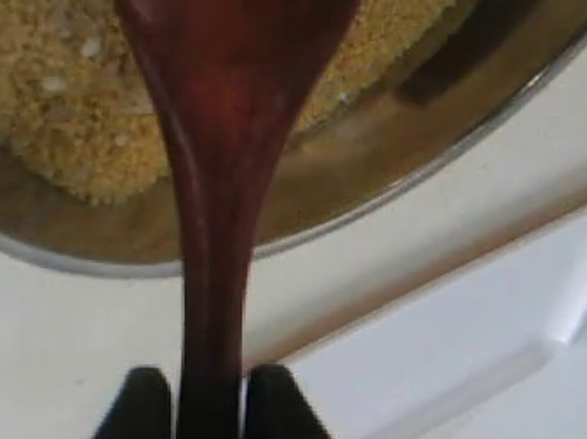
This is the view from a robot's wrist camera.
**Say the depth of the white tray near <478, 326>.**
47.4 cm.

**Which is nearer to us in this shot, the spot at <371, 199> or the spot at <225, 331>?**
The spot at <225, 331>.

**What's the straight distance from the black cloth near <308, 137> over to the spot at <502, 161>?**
Not in frame.

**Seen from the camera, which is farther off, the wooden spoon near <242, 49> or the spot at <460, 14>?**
The spot at <460, 14>.

